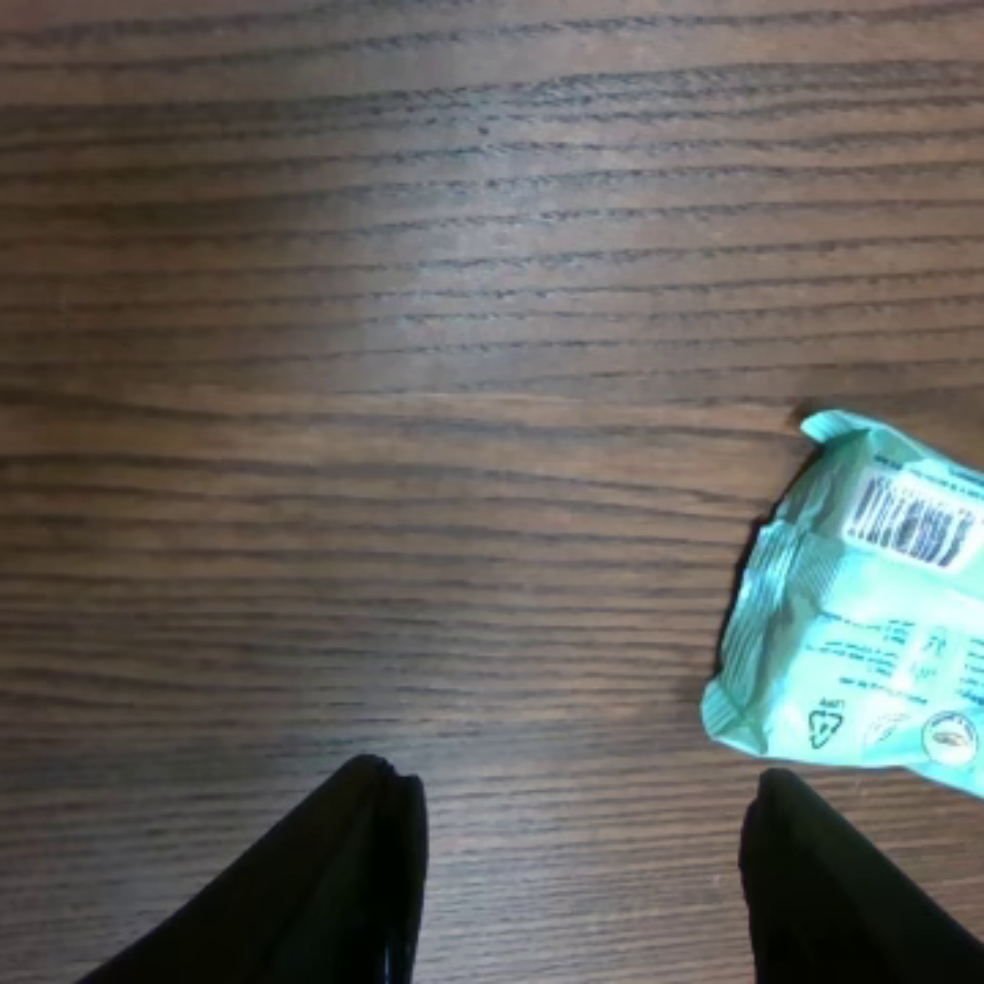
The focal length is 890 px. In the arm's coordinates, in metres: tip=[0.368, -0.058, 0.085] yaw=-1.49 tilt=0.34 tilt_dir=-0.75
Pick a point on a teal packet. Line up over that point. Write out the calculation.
Teal packet: at (968, 638)
Where the gripper would land: (454, 555)
Error right in the image: about 0.111 m
Error up in the image: about -0.020 m
Image right, in the arm's axes = (cos(yaw), sin(yaw)) = (cos(-1.49), sin(-1.49)) = (0.081, -0.997)
Image up, in the arm's axes = (-sin(yaw), cos(yaw)) = (0.997, 0.081)
Move = error right * image right + error up * image up = 0.111 * (0.081, -0.997) + (-0.020) * (0.997, 0.081) = (-0.011, -0.112) m
Target = tip + move = (0.368, -0.058) + (-0.011, -0.112) = (0.357, -0.170) m
Length of the move = sqrt((-0.011)^2 + (-0.112)^2) = 0.113 m
Lined up before the move (within 0.02 m)? 0.113 >= 0.02, so no
